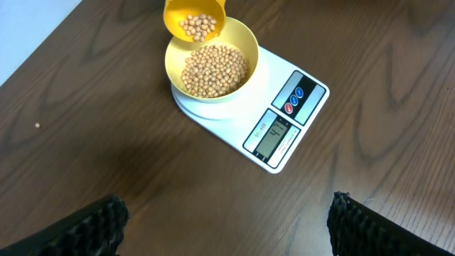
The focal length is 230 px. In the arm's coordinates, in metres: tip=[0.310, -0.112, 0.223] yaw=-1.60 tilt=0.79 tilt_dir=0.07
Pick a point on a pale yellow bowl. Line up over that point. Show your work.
Pale yellow bowl: at (254, 44)
Spot straight below the gripper: (244, 208)
Error right in the picture ≈ 0.016 m
Error up in the picture ≈ 0.198 m
Picture right, in the arm's axes = (cos(yaw), sin(yaw)) = (cos(-1.60), sin(-1.60)) = (-0.029, -1.000)
Picture up, in the arm's axes = (-sin(yaw), cos(yaw)) = (1.000, -0.029)
Move = error right × picture right + error up × picture up = 0.016 × (-0.029, -1.000) + 0.198 × (1.000, -0.029) = (0.198, -0.022) m
Target = tip + move = (0.310, -0.112) + (0.198, -0.022) = (0.508, -0.134) m
Length of the move = √(0.198² + (-0.022)²) = 0.199 m
Lined up before the move (within 0.02 m)? 0.199 ≥ 0.02, so no
